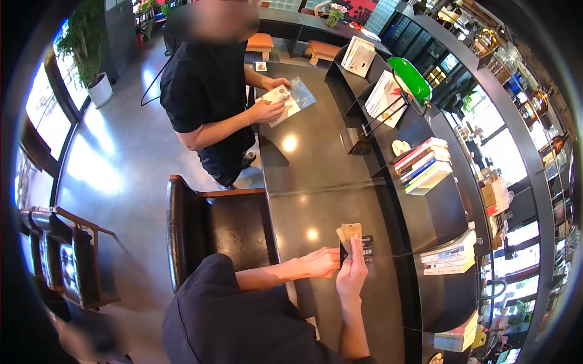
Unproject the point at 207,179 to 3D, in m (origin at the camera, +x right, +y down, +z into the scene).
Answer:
(-0.874, -0.039, 1.606)

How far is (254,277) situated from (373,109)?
924 millimetres

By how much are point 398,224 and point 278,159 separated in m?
0.683

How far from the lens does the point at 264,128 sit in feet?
2.793

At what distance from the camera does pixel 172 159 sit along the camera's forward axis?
154.9 centimetres

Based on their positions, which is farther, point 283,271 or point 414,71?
point 414,71

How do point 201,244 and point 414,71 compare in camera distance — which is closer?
point 414,71

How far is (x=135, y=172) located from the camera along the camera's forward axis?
1.263m

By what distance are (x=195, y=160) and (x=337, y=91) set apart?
1.494m

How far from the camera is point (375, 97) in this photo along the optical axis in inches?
33.24

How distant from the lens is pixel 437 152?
597 millimetres

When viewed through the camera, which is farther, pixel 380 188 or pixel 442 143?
pixel 380 188

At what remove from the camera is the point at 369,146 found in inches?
37.78

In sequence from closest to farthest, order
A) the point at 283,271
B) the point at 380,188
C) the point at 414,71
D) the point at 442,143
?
the point at 283,271
the point at 414,71
the point at 442,143
the point at 380,188

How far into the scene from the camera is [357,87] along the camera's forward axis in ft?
3.380

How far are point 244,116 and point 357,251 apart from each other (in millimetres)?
531

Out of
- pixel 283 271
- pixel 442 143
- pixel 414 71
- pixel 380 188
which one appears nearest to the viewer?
pixel 283 271

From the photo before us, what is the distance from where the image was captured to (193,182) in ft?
4.805

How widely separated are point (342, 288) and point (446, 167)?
2.233ft

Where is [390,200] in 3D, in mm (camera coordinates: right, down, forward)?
(475, 91, 900)

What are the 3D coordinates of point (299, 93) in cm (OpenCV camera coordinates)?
(-0.7, -36.1, 68.8)

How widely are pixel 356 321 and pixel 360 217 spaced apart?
25.81 inches

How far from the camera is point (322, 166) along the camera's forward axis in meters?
0.922
